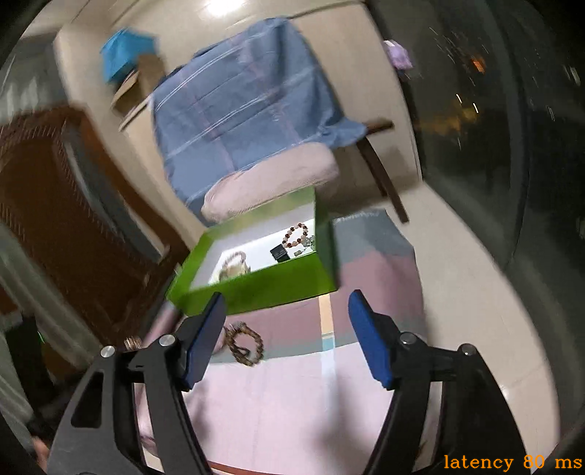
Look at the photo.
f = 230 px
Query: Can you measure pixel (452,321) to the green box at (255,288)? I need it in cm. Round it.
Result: Approx. 62 cm.
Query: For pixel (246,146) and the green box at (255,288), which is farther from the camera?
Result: Pixel (246,146).
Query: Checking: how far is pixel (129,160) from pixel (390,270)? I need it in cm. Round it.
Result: Approx. 150 cm.
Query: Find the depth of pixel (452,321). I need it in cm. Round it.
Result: Approx. 52 cm.
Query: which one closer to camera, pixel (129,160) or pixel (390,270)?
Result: Pixel (390,270).
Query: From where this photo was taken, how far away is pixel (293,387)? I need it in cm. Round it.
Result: Approx. 20 cm.
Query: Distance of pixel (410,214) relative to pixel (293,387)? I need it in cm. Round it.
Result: Approx. 97 cm.
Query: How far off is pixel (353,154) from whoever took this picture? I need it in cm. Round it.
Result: Approx. 108 cm.
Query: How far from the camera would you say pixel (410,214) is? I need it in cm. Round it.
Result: Approx. 94 cm.
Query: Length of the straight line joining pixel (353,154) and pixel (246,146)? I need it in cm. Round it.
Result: Approx. 54 cm.
